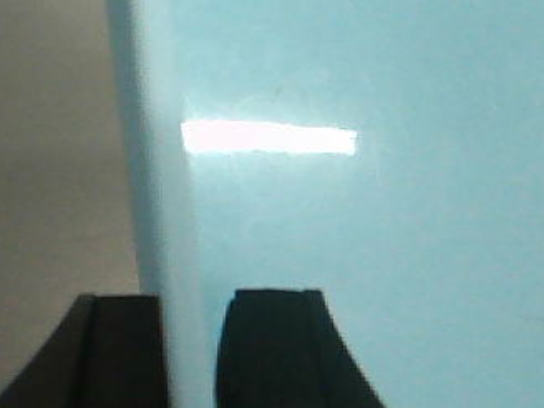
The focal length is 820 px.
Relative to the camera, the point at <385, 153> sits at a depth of 17.0 centimetres.
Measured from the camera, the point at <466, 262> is 16.8 centimetres away.
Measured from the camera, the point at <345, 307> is 16.0 centimetres away.
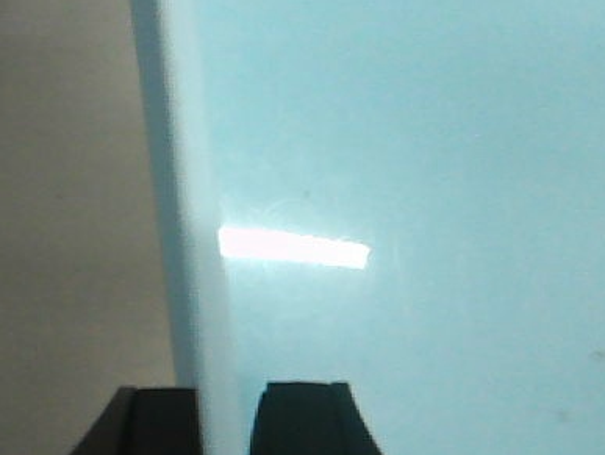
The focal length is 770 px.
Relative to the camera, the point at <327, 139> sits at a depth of 18.7 centimetres.
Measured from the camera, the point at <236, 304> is 17.3 centimetres away.
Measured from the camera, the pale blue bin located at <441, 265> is 17.8 centimetres away.
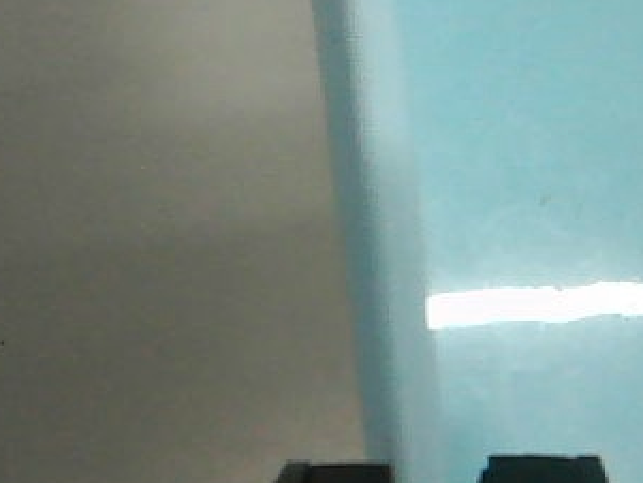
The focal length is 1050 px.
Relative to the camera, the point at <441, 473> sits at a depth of 9.0 centimetres.
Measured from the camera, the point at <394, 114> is 10.0 centimetres away.
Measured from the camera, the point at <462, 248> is 18.1 centimetres away.
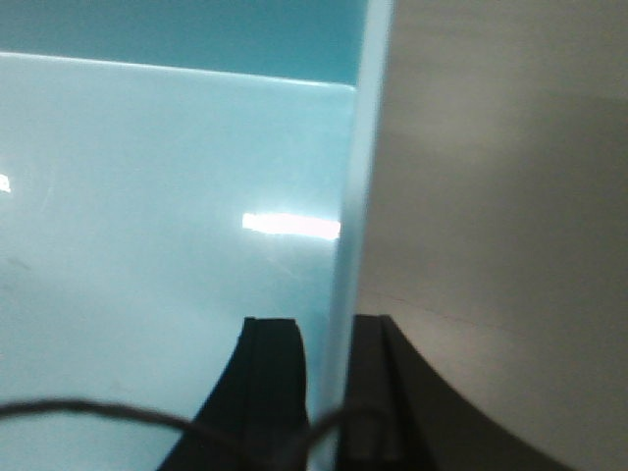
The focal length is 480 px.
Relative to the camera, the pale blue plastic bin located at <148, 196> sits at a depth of 19.6 centimetres.
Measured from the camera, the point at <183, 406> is 18.6 centimetres away.
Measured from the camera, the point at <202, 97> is 19.9 centimetres away.
